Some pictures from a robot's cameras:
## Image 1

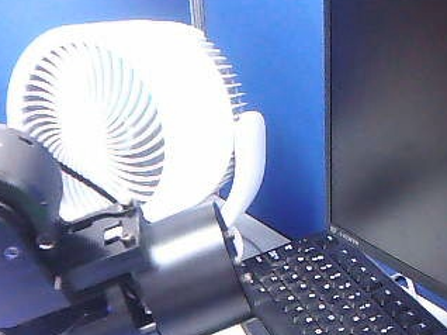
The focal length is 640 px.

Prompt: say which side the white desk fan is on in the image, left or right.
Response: left

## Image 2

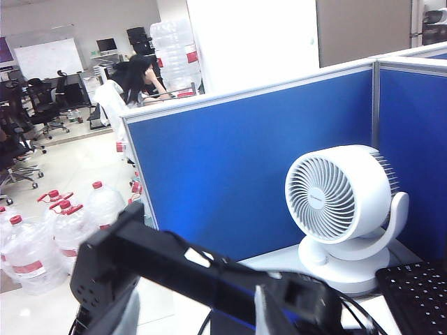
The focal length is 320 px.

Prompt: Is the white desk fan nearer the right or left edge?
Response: right

